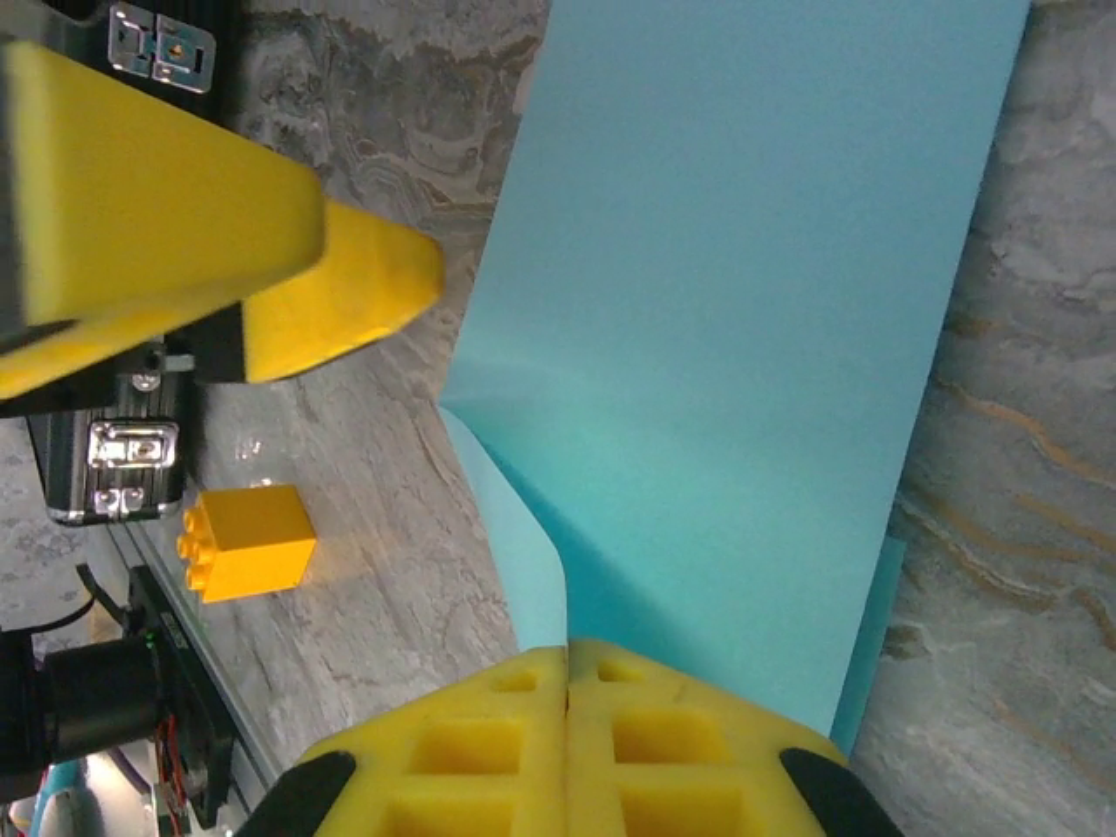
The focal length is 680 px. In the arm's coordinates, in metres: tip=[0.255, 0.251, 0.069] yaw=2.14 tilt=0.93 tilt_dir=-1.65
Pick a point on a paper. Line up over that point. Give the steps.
Paper: pixel (707, 306)
Spot straight below the gripper: (736, 624)
Offset right in the image: about -0.006 m
Offset up in the image: about 0.059 m
Image right, in the arm's axes = (cos(yaw), sin(yaw)) = (cos(2.14), sin(2.14)) = (-0.539, 0.842)
Image up, in the arm's axes = (-sin(yaw), cos(yaw)) = (-0.842, -0.539)
Move = offset right * image right + offset up * image up = -0.006 * (-0.539, 0.842) + 0.059 * (-0.842, -0.539) = (-0.046, -0.037) m
New position = tip + move = (0.255, 0.251) + (-0.046, -0.037) = (0.209, 0.214) m
Distance to move = sqrt((-0.046)^2 + (-0.037)^2) = 0.059 m
Lined up to begin with (within 0.02 m)? 0.059 >= 0.02, so no
